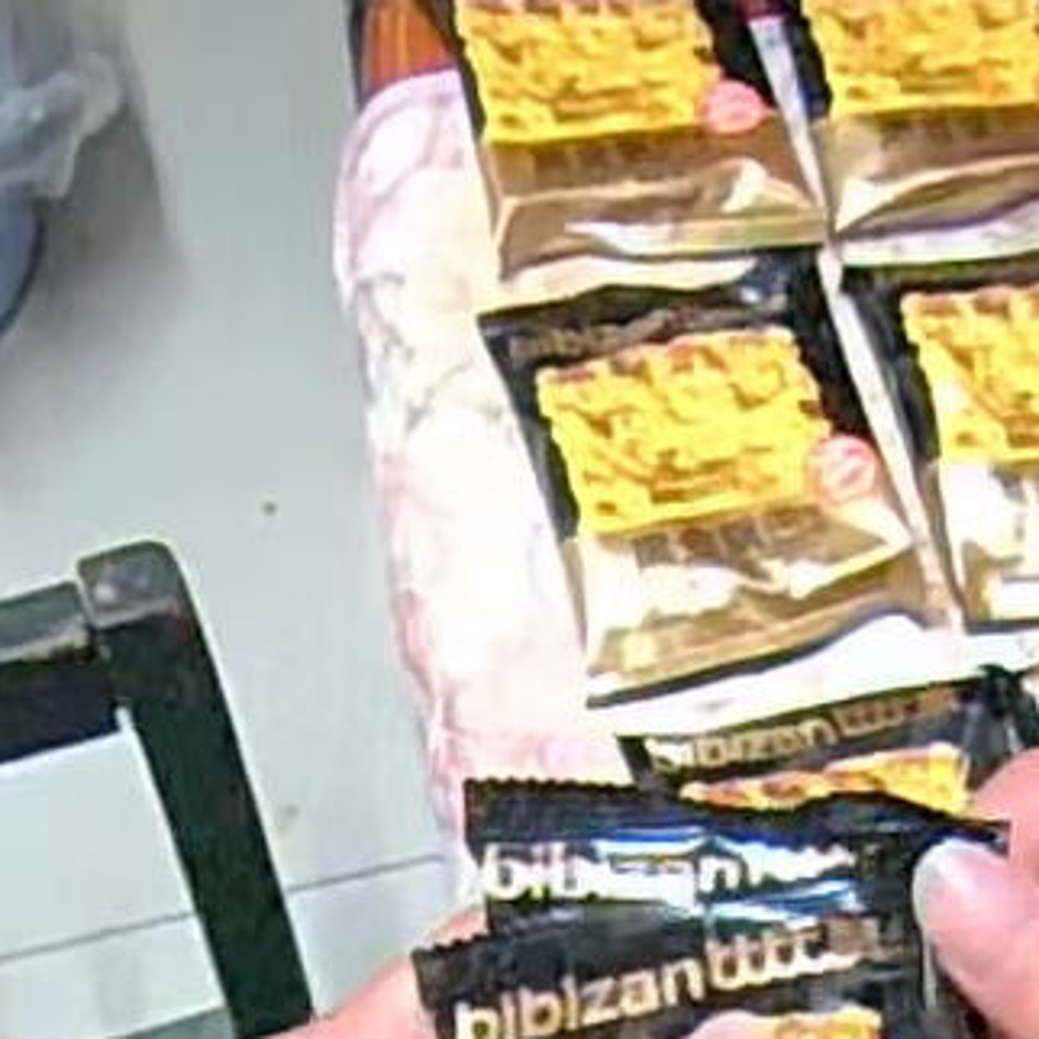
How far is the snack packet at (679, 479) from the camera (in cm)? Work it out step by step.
Opposite edges: (627, 259), (749, 674)
Actual span ≈ 9.2 cm
Apparent span = √((749 - 627)² + (674 - 259)²) = 433 px
Focal length ≈ 2120 px
Distance from the camera = focal length × actual span / apparent span = 2120 × 9.2 / 433 = 45.0 cm
